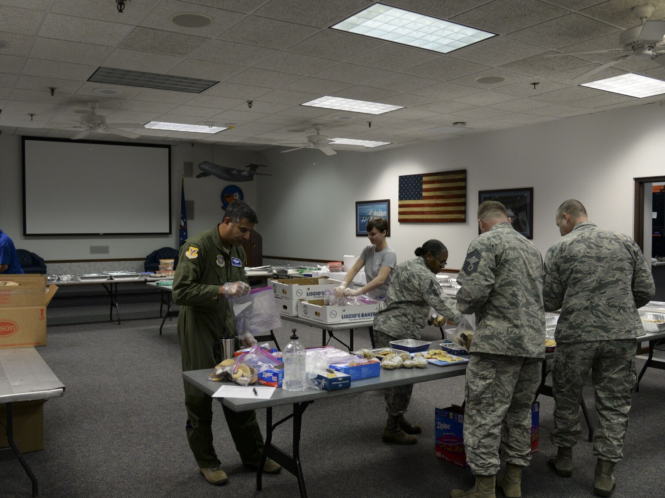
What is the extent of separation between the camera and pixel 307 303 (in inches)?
184

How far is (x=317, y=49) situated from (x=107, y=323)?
5.75m

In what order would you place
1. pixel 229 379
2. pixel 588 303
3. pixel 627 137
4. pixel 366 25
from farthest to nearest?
pixel 627 137, pixel 366 25, pixel 588 303, pixel 229 379

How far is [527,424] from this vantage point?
9.78ft

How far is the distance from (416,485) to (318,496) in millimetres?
572

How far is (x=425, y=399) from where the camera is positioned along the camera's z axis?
15.7ft

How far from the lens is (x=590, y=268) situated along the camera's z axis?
3.21 metres

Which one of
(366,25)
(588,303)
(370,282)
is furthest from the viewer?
(370,282)

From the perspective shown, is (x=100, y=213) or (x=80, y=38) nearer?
(x=80, y=38)

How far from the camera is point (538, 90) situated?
20.1 feet

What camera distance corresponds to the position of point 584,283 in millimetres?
3213

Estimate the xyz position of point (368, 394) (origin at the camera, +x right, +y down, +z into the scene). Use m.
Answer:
(0.31, 1.27, 4.90)

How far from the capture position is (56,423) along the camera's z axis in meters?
3.99

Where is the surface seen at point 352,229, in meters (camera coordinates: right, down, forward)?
(0.38, -0.38, 11.01)

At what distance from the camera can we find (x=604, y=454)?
3106mm

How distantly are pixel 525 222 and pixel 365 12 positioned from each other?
16.5ft

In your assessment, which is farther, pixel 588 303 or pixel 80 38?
pixel 80 38

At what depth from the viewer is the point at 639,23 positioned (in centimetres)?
426

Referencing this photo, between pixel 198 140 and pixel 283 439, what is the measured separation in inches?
313

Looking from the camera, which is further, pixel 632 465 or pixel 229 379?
pixel 632 465

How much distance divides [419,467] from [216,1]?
127 inches

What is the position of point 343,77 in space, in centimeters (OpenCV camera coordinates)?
(11, -168, 561)

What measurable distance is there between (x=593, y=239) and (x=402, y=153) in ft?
23.1
